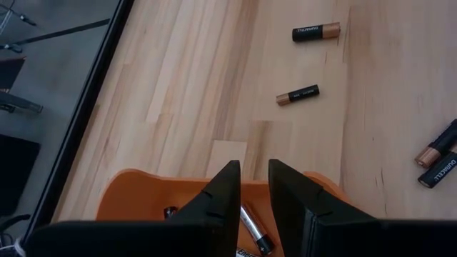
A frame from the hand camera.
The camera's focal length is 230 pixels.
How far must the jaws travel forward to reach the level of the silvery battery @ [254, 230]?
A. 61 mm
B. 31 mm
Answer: A.
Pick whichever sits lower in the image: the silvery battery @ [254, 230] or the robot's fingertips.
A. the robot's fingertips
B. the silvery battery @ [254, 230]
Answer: B.
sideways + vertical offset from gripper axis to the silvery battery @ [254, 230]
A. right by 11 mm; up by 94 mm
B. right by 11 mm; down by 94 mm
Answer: B.
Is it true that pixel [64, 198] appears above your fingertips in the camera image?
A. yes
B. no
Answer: B.
